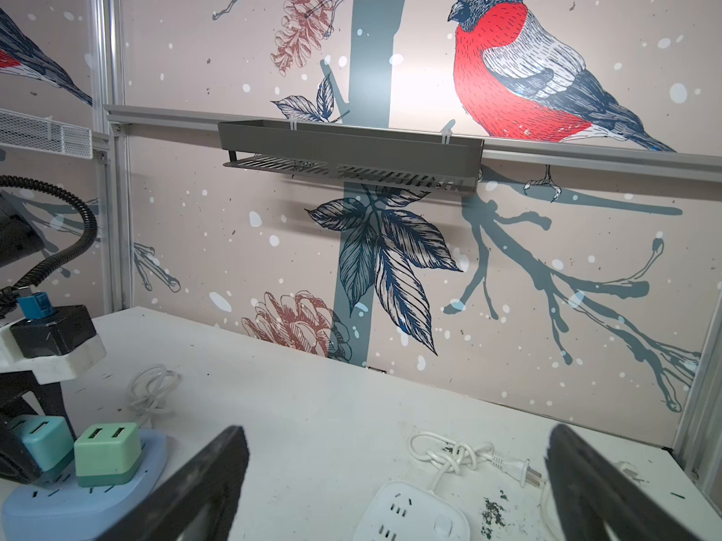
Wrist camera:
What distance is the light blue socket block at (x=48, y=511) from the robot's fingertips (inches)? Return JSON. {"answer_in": 14.6}
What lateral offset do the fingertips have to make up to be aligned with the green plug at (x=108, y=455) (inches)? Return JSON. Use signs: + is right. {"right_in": -10.3}
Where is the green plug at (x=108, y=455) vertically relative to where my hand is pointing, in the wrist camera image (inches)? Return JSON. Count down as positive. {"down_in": 7.2}
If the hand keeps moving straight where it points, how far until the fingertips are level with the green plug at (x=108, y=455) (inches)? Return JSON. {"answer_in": 4.5}
